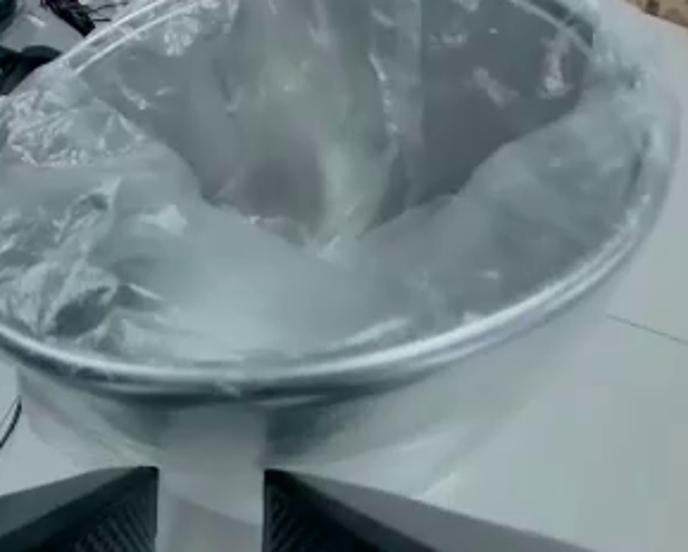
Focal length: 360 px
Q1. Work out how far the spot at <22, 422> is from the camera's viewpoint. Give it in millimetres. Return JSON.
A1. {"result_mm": 301}

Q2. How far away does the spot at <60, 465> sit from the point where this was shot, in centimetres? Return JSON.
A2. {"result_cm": 28.0}

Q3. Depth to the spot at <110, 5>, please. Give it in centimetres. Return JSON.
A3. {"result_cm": 125.6}

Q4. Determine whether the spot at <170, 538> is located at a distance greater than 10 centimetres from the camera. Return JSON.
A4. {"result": true}

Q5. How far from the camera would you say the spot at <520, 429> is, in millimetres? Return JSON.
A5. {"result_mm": 325}

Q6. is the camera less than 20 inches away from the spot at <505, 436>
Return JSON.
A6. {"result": true}

